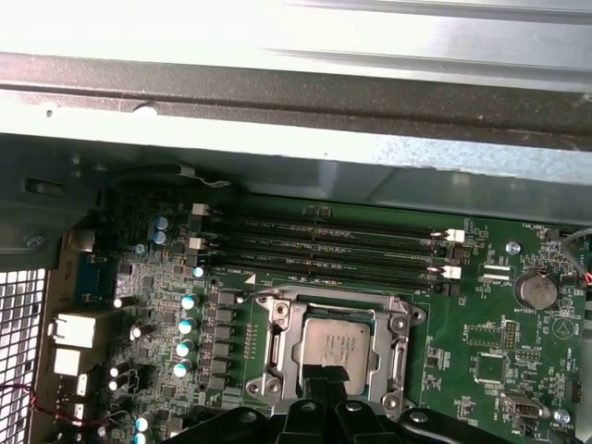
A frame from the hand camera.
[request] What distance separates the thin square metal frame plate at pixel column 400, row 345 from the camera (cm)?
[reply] 21.3 cm
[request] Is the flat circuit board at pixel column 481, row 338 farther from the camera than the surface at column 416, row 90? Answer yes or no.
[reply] yes
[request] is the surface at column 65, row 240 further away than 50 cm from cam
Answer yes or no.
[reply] no
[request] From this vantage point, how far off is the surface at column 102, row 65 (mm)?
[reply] 82 mm
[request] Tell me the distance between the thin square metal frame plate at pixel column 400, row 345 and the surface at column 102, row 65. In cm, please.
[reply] 19.8 cm
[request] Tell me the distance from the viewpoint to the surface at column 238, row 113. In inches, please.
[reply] 3.2 in
